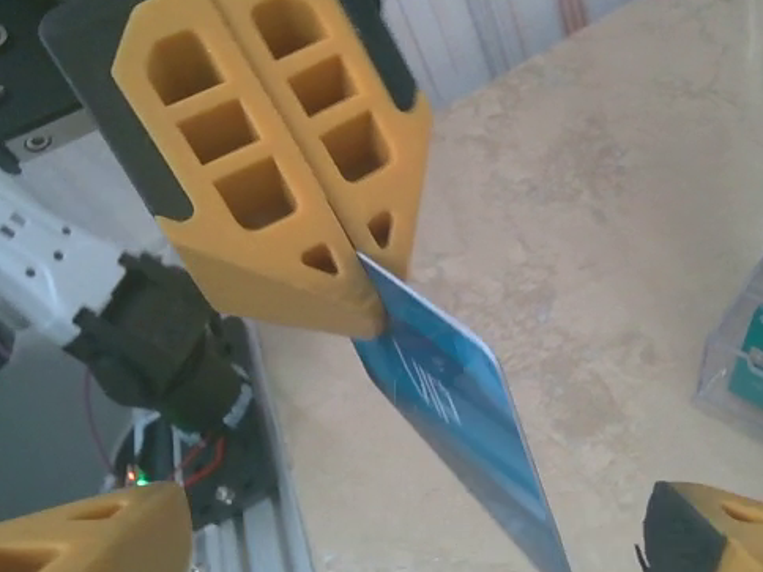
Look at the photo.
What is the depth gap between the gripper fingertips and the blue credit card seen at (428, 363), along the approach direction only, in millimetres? 19 mm
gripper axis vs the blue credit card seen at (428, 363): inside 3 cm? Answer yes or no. Yes
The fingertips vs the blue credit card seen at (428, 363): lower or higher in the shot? Lower
